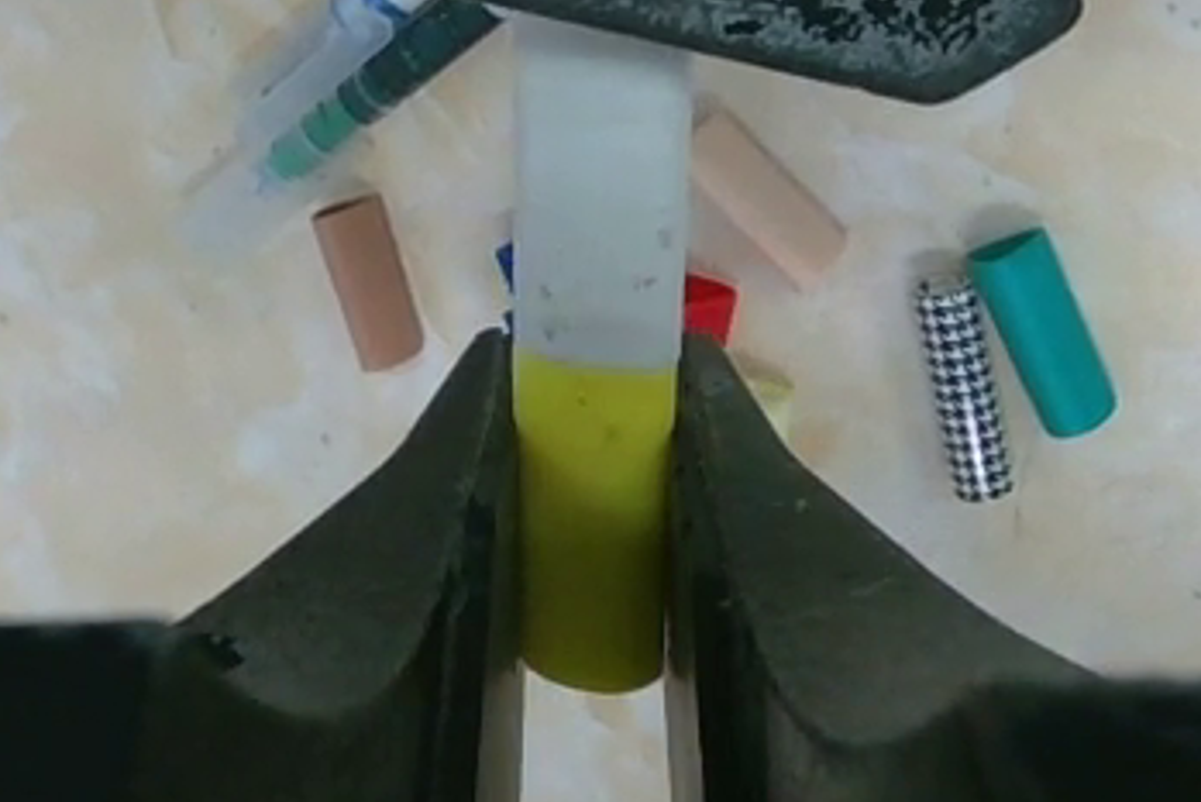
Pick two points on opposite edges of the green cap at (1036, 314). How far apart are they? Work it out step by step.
Real size ~ 3.2 cm
Edge pixels: (1001, 238), (1089, 429)
Apparent size = sqrt((1089 - 1001)**2 + (429 - 238)**2) = 210 px
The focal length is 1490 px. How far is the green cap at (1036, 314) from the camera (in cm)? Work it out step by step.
Distance = focal length * real size / apparent size = 1490 * 3.2 / 210 = 22.7 cm
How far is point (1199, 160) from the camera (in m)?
0.215
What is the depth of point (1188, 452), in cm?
22.7
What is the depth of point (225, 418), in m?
0.299
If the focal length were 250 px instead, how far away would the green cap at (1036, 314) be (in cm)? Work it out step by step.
Distance = focal length * real size / apparent size = 250 * 3.2 / 210 = 3.8 cm
